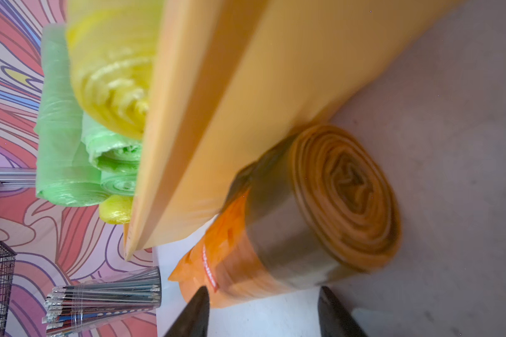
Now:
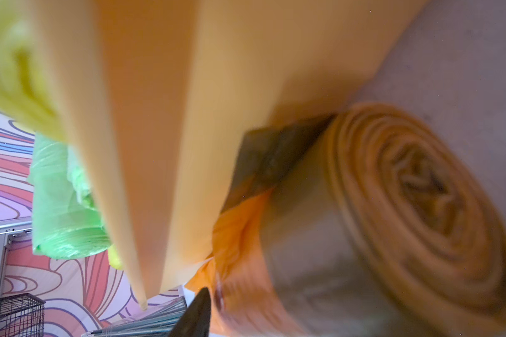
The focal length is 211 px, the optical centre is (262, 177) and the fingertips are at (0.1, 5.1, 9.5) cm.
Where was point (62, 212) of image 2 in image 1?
[66, 165]
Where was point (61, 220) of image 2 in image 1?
[65, 172]
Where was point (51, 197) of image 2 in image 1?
[56, 150]
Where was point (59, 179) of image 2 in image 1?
[65, 134]
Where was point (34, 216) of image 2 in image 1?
[38, 164]
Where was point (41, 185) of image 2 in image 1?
[48, 137]
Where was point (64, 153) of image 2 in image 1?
[72, 111]
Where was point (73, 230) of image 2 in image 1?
[75, 182]
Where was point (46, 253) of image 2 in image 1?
[47, 198]
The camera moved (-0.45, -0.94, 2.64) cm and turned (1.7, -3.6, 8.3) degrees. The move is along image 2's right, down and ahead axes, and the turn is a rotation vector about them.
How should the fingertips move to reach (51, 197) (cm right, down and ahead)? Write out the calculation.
Same point in image 1: (56, 150)
Lens distortion: small
Corrected for the turn = (56, 150) rotated by (-1.7, 3.6, -8.3) degrees = (79, 185)
Disparity in x = 79 − 51 = 28 px
Pixels from centre = 79 − 262 = -183 px
Depth = (focal length × move right − pixels from centre × move ahead) ÷ disparity = (211 × (-0.45) − (-183) × 2.64) ÷ 28 = (-94.95 − (-483.12)) ÷ 28 = 388.17 ÷ 28 = 13.9 cm
Right of the camera = (x − centre x) × depth ÷ focal length = (51 − 262) × 13.9 ÷ 211 = -13.9 cm
Down from the camera = (y − centre y) × depth ÷ focal length = (197 − 177) × 13.9 ÷ 211 = 1.3 cm
From the fingertips = (right, down, depth) − fingertips = (-13.9, 1.3, 13.9) − (0.1, 5.1, 9.5) = (-14.0, -3.8, 4.4) cm
Would closing now pinch that exact spot? no
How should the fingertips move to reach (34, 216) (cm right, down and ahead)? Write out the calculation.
Same point in image 1: (38, 164)
Lens distortion: small
Corrected for the turn = (38, 164) rotated by (-1.7, 3.6, -8.3) degrees = (65, 200)
Disparity in x = 65 − 34 = 31 px
Pixels from centre = 65 − 262 = -197 px
Depth = (focal length × move right − pixels from centre × move ahead) ÷ disparity = (211 × (-0.45) − (-197) × 2.64) ÷ 31 = (-94.95 − (-520.08)) ÷ 31 = 425.13 ÷ 31 = 13.7 cm
Right of the camera ≈ -14.9 cm
Down from the camera ≈ 2.3 cm
From the fingertips = (right, down, depth) − fingertips = (-14.9, 2.3, 13.7) − (0.1, 5.1, 9.5) = (-15.0, -2.8, 4.2) cm
Would closing now pinch that exact spot? no
